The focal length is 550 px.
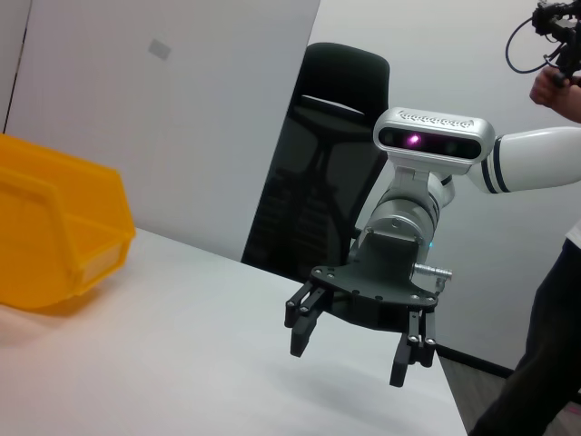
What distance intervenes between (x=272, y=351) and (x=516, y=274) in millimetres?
2495

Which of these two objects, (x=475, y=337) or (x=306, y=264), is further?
(x=475, y=337)

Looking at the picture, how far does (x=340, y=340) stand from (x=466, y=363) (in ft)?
8.210

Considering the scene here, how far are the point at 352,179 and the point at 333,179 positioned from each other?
0.066 metres

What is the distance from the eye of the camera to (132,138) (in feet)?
2.758

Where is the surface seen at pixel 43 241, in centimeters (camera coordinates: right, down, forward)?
(-20.2, 1.7, 46.6)

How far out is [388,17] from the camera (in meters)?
2.446

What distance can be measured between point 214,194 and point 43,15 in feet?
1.170

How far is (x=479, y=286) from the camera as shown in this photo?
2.789 meters

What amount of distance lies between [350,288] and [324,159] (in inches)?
58.89

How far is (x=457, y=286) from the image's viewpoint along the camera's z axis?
2.795 meters

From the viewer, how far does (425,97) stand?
2515 mm

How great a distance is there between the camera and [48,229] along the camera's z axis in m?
0.462

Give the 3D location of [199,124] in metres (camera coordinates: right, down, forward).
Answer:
(-0.128, -0.144, 0.831)

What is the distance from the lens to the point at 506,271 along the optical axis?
276.6 cm

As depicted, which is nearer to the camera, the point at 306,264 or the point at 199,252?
the point at 199,252

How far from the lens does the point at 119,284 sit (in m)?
0.613

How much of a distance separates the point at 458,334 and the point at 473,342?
0.088 m

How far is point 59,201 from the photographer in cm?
45.4

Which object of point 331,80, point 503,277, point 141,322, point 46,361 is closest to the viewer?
point 46,361

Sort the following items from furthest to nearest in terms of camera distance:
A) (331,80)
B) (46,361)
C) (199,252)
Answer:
(331,80) > (199,252) > (46,361)

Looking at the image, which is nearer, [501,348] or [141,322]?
[141,322]

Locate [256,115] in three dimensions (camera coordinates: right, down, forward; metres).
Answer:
(-0.042, -0.156, 0.826)
